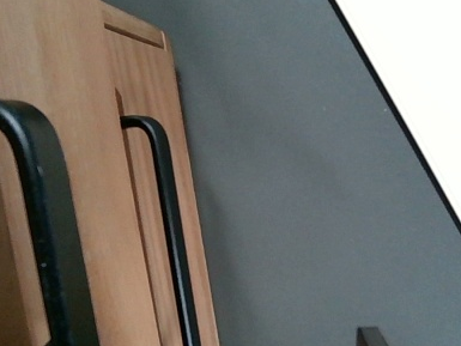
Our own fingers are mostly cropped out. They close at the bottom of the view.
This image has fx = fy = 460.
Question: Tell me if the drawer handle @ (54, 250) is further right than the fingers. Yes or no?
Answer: No.

